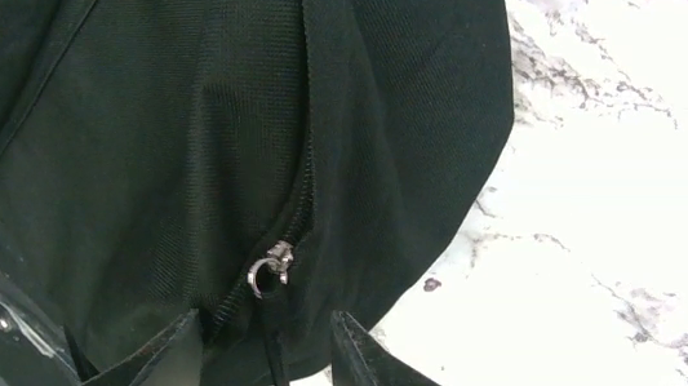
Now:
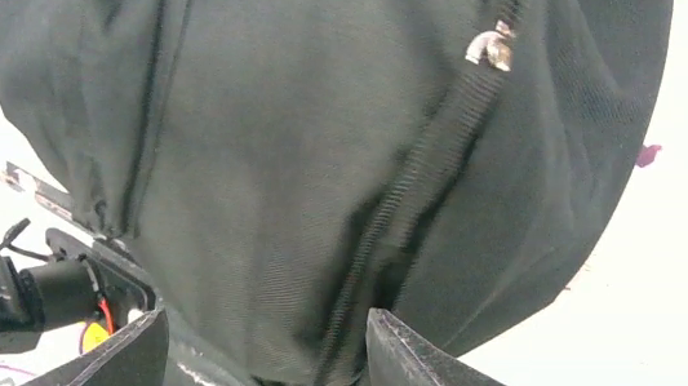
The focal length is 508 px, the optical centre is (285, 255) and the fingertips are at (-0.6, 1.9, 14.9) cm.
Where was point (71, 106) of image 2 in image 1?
out of view
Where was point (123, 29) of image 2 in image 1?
out of view
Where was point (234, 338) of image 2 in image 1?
[81, 309]
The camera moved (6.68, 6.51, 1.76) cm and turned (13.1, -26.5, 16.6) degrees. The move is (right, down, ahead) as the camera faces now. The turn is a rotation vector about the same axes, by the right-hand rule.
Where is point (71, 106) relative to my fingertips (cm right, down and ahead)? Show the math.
Same point in image 1: out of view, so can't triangulate
Depth ~ 27.5 cm
Right of the camera = (x - centre x) * depth / focal length = (71 - 285) * 27.5 / 508 = -11.6 cm
Down from the camera = (y - centre y) * depth / focal length = (106 - 255) * 27.5 / 508 = -8.1 cm
Offset = (right, down, depth) - fingertips = (-11.6, -8.1, 27.5) - (-0.6, 1.9, 14.9) = (-11.0, -10.0, 12.6) cm
Between the fingers? no
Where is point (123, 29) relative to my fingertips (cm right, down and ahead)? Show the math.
Same point in image 1: out of view, so can't triangulate
Depth ~ 24.5 cm
Right of the camera = (x - centre x) * depth / focal length = (123 - 285) * 24.5 / 508 = -7.8 cm
Down from the camera = (y - centre y) * depth / focal length = (29 - 255) * 24.5 / 508 = -10.9 cm
Offset = (right, down, depth) - fingertips = (-7.8, -10.9, 24.5) - (-0.6, 1.9, 14.9) = (-7.2, -12.8, 9.6) cm
Between the fingers? no
